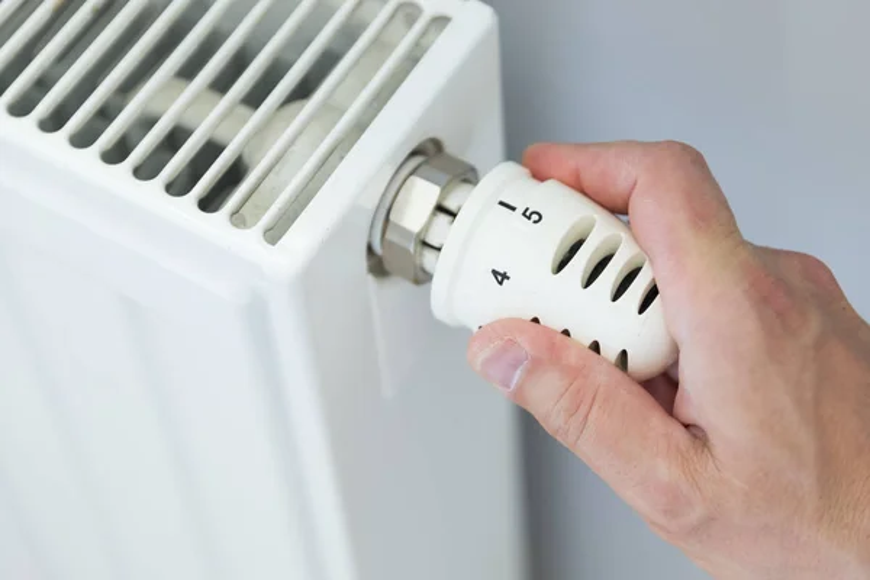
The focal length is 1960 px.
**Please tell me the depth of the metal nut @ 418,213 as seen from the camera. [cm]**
47.5

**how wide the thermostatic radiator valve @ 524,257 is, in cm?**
4.0

